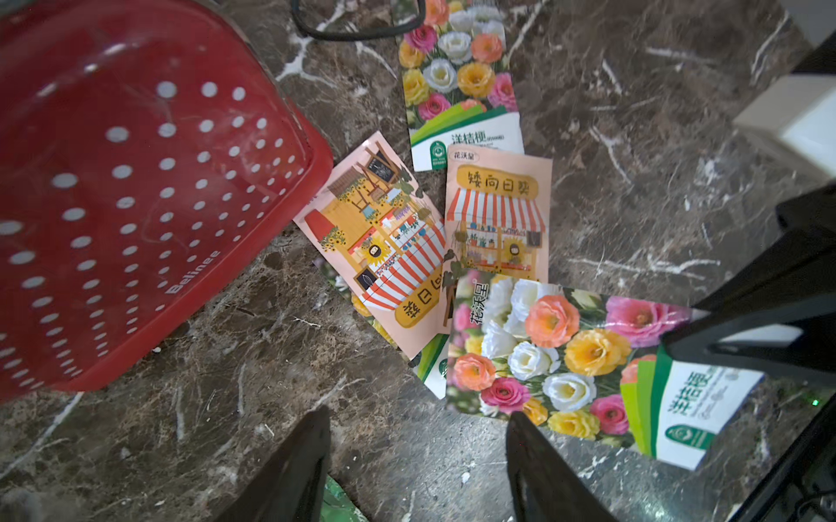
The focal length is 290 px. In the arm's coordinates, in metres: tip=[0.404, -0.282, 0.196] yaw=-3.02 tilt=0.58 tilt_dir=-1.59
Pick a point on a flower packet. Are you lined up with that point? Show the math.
Flower packet: at (555, 354)
Where the gripper would land: (397, 340)
Gap right in the picture ≈ 0.095 m
Gap up in the picture ≈ 0.004 m
Picture right, in the arm's axes = (cos(yaw), sin(yaw)) = (cos(-3.02), sin(-3.02)) = (-0.993, -0.121)
Picture up, in the arm's axes = (-sin(yaw), cos(yaw)) = (0.121, -0.993)
Move = gap right · picture right + gap up · picture up = 0.095 · (-0.993, -0.121) + 0.004 · (0.121, -0.993) = (-0.094, -0.015) m
Goal = tip + move = (0.404, -0.282) + (-0.094, -0.015) = (0.310, -0.297) m
Length of the move = √((-0.094)² + (-0.015)²) = 0.095 m
Lined up (within 0.02 m)? 0.095 ≥ 0.02, so no
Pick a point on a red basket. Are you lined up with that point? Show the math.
Red basket: at (163, 162)
Where the gripper would land: (397, 340)
Gap right in the picture ≈ -0.111 m
Gap up in the picture ≈ 0.096 m
Picture right, in the arm's axes = (cos(yaw), sin(yaw)) = (cos(-3.02), sin(-3.02)) = (-0.993, -0.121)
Picture up, in the arm's axes = (-sin(yaw), cos(yaw)) = (0.121, -0.993)
Move = gap right · picture right + gap up · picture up = -0.111 · (-0.993, -0.121) + 0.096 · (0.121, -0.993) = (0.122, -0.082) m
Goal = tip + move = (0.404, -0.282) + (0.122, -0.082) = (0.526, -0.364) m
Length of the move = √(0.122² + (-0.082)²) = 0.147 m
Lined up (within 0.02 m)? 0.147 ≥ 0.02, so no
